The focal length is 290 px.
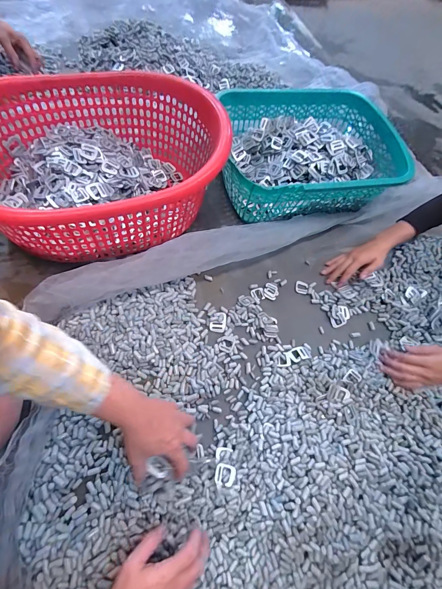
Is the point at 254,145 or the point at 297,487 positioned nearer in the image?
the point at 297,487

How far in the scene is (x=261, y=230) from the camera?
26.01 inches

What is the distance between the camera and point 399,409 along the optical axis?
56.1 cm

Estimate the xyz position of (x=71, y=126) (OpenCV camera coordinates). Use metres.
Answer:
(-0.342, -0.383, 0.653)

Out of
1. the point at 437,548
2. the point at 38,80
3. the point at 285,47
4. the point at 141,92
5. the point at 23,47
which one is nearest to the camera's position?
the point at 437,548

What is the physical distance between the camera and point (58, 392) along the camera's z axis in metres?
0.319

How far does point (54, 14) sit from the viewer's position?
982 mm

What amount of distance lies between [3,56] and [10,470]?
3.420ft

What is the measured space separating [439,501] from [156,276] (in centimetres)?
62.9

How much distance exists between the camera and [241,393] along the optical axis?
55.2 centimetres

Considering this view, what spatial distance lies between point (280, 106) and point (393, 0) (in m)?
2.067

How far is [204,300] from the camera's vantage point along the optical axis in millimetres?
623

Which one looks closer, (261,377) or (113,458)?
(113,458)

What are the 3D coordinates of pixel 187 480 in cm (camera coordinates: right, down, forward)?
(-5.4, 29.9, 46.0)

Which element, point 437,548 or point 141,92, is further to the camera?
point 141,92

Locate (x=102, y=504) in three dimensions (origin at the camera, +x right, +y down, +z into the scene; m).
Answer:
(-0.184, 0.326, 0.444)

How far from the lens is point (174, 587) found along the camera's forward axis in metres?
0.354

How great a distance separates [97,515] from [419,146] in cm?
158.0

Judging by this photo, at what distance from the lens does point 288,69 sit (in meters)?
1.033

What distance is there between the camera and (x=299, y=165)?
0.717 metres

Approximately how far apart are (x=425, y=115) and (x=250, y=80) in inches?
36.67

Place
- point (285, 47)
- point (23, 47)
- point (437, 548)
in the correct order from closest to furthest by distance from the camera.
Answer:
point (437, 548)
point (23, 47)
point (285, 47)

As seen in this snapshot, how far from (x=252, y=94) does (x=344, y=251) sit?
1.501ft
